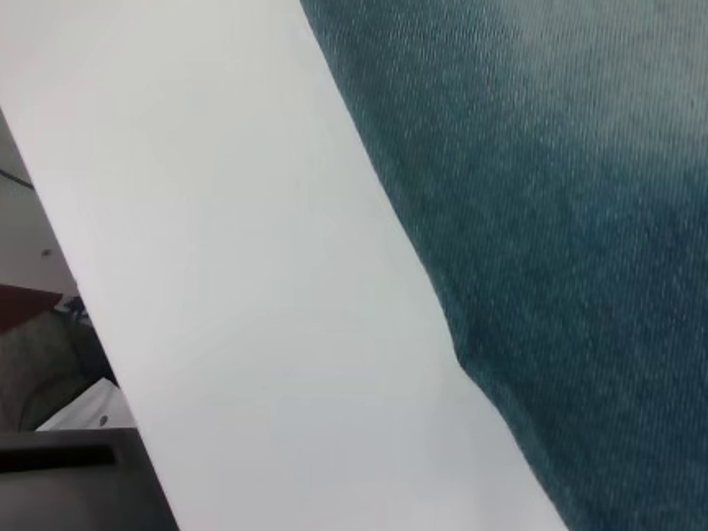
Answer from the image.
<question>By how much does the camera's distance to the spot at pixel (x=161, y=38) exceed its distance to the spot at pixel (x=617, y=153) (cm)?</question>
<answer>6.7</answer>
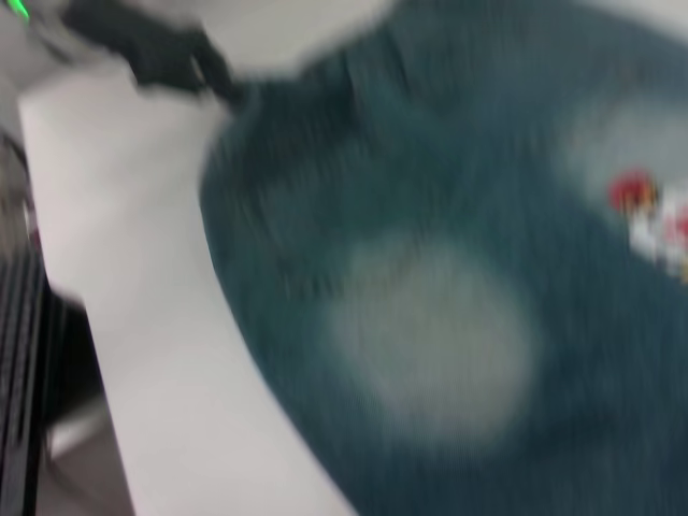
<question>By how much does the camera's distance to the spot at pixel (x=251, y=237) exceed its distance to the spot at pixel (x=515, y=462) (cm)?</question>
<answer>15.5</answer>
